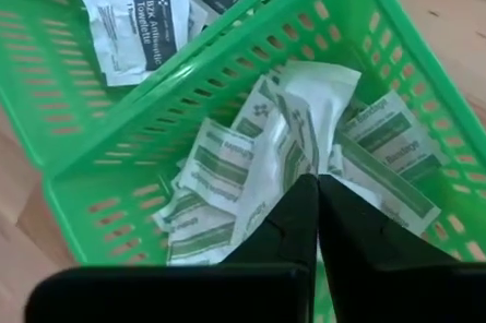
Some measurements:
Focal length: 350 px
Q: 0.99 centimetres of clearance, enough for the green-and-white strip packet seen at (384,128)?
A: No.
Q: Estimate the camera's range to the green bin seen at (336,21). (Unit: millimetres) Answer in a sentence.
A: Along the camera's viewing axis, the green bin seen at (336,21) is 141 millimetres out.
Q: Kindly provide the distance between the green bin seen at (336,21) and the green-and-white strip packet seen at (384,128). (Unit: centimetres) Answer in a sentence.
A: Measured point to point, the green bin seen at (336,21) and the green-and-white strip packet seen at (384,128) are 4.7 centimetres apart.
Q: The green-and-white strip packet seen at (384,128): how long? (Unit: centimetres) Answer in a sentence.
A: At full length, the green-and-white strip packet seen at (384,128) measures close to 3.3 centimetres.
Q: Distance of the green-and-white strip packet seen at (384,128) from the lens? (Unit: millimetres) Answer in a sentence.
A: The green-and-white strip packet seen at (384,128) lies at roughly 135 millimetres from the camera.
